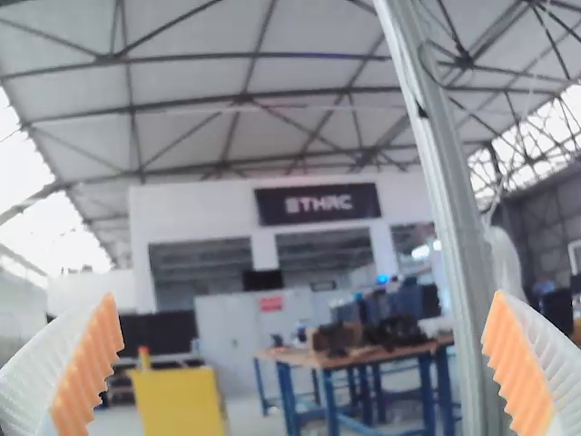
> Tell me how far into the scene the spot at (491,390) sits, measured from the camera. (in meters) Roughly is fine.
approx. 0.98 m
